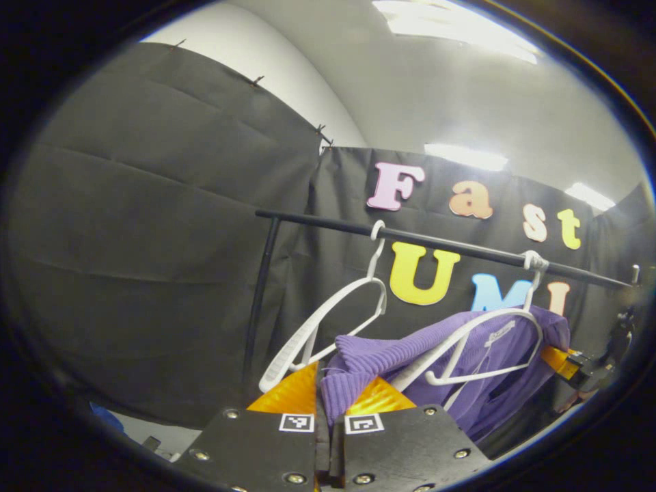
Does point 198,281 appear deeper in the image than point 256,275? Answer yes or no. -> no
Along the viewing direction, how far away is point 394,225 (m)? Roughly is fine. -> 1.08m
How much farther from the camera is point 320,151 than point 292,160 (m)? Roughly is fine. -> 0.24m
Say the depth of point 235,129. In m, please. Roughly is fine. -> 0.78m
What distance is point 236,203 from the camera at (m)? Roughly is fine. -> 0.86m
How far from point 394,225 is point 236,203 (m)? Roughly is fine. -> 0.77m
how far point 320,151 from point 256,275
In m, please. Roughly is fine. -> 1.02m
